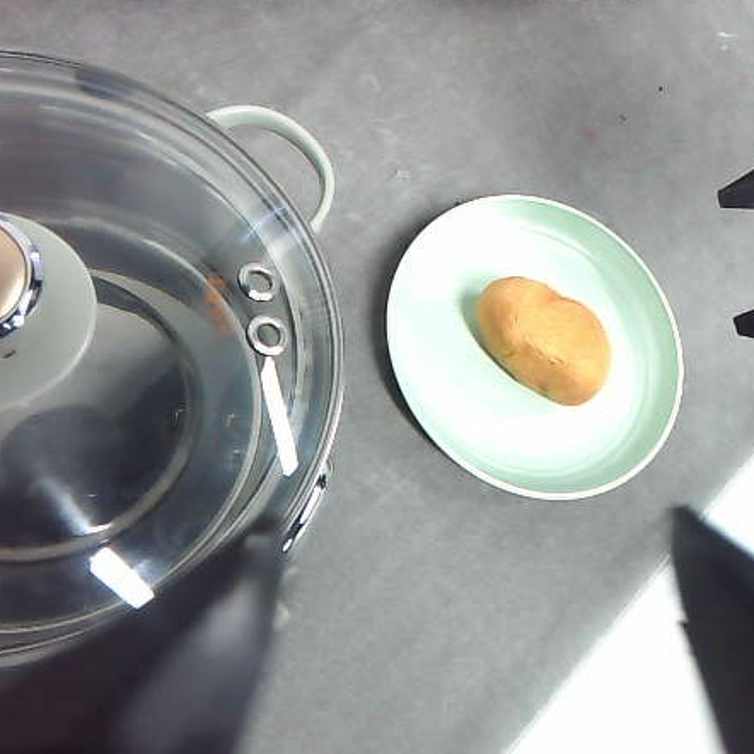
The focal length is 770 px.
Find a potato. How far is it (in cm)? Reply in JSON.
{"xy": [543, 336], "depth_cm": 47.4}
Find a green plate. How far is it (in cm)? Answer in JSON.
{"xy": [527, 446], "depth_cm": 48.6}
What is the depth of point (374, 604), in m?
0.424
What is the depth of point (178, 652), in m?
0.087
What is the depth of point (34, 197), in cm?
35.8
